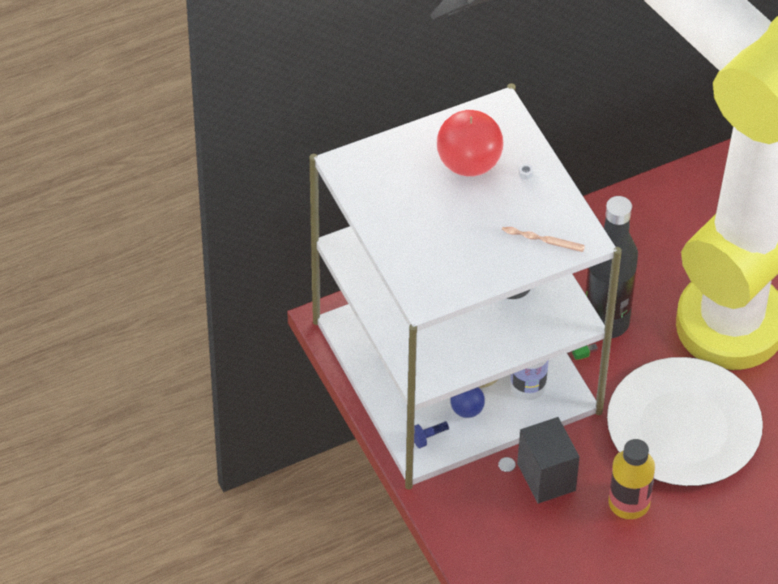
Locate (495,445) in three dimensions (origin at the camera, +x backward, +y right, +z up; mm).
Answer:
(-3695, 130, -187)

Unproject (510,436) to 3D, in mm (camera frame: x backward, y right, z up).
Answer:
(-3703, 148, -177)

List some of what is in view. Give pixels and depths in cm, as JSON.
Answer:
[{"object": "coin", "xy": [506, 465], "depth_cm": 369.0}, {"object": "box", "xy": [548, 460], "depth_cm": 360.6}]

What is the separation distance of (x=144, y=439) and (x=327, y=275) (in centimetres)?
52.1

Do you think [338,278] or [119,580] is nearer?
[338,278]

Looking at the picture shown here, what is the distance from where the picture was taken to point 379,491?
4.554m

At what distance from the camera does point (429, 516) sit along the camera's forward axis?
11.966 feet

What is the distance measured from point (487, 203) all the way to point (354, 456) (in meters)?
1.142

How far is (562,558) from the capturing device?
11.854 ft

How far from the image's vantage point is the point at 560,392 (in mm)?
3742

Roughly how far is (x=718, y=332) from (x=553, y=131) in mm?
572

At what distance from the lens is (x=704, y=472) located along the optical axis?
3.674 m

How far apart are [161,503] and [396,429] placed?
91.3 centimetres

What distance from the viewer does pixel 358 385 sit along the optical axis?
12.291 ft

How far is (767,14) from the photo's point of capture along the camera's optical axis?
4.265 m

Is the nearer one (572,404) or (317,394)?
(572,404)

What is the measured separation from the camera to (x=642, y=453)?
140.45 inches
